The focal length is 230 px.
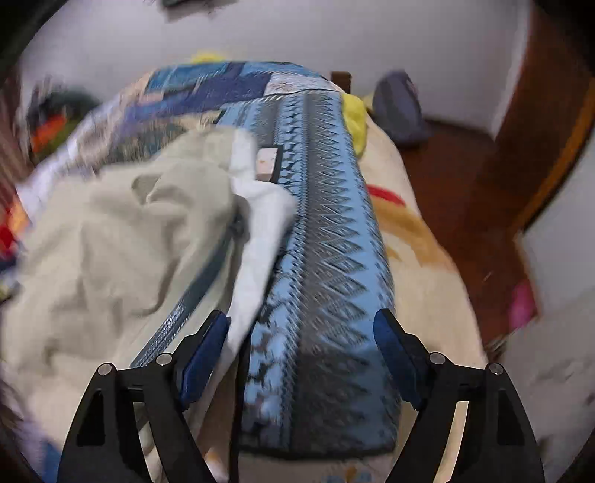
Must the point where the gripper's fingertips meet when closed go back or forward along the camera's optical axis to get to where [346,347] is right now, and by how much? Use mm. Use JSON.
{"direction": "back", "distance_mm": 26}

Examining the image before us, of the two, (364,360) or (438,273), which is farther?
(438,273)

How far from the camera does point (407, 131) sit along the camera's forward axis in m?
1.003

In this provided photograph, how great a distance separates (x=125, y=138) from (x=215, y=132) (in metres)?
0.232

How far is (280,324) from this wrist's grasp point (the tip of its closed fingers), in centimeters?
2.1

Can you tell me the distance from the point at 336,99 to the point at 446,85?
4.785ft

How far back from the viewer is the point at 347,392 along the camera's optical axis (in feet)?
0.301

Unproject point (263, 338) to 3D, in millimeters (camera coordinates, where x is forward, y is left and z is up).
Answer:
(109, 19, -44)

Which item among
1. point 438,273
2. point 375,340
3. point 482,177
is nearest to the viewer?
point 375,340

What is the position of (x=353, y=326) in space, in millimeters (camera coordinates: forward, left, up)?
(109, -27, -38)

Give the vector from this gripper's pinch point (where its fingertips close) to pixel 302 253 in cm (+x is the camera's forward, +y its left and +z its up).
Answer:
(0.5, 0.0, 3.5)

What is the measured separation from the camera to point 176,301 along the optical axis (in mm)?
102

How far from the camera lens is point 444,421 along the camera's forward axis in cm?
4.0

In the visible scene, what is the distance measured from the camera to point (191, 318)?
0.337 feet

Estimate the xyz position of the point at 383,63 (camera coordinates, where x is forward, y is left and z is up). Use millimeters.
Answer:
(932, -489, 1100)

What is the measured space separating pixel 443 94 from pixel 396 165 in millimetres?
1427

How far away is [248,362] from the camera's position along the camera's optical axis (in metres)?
0.104

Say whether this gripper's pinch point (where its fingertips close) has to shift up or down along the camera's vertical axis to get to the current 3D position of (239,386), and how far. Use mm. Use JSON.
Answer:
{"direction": "down", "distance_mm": 31}

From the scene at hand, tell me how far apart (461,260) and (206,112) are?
36.87 inches

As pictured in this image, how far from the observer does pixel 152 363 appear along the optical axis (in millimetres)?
63

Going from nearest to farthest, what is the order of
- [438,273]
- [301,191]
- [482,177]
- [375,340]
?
1. [375,340]
2. [438,273]
3. [301,191]
4. [482,177]

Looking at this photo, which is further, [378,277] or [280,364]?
[378,277]

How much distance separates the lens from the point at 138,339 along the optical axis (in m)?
0.092

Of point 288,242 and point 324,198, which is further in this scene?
point 324,198

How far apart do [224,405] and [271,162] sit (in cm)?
21.3

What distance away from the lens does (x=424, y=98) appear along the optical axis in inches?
43.41
